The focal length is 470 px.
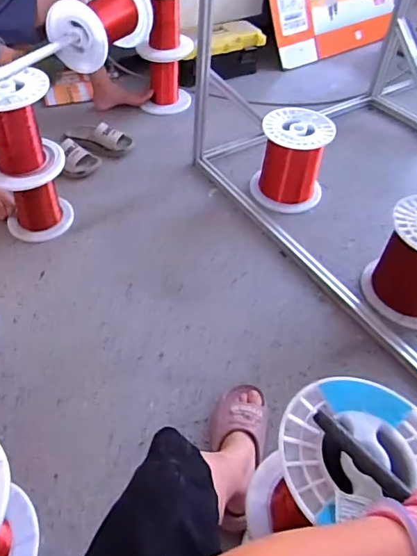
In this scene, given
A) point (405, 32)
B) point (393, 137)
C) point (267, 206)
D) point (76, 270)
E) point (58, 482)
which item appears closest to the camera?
point (58, 482)

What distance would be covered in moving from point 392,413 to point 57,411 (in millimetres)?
663

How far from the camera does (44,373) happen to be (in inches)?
40.19

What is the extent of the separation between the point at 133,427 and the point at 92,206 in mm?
634

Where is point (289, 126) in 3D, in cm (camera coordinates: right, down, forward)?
(22.0, -42.2, 127.2)

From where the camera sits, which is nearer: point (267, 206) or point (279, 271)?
point (279, 271)

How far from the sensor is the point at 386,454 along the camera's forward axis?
53.0 centimetres

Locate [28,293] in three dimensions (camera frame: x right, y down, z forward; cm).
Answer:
(-44.8, 3.6, 112.8)

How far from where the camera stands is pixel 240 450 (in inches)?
34.43

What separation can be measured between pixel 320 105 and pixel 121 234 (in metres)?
0.961

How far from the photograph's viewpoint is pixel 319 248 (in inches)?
50.42

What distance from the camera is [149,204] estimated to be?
134.7cm

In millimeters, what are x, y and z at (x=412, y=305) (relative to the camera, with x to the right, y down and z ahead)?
(449, 50, 1137)

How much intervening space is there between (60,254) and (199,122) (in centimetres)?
58.2

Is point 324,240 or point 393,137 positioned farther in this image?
point 393,137

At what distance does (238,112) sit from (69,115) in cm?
62.2

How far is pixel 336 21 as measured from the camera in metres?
1.969

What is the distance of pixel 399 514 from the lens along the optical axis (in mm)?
433

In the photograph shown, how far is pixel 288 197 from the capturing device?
137.1 cm

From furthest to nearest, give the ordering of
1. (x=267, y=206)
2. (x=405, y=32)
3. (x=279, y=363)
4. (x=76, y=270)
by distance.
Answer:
(x=405, y=32), (x=267, y=206), (x=76, y=270), (x=279, y=363)

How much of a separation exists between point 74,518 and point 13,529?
0.101 m

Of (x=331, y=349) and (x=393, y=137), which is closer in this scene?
(x=331, y=349)

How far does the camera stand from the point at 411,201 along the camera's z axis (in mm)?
1093
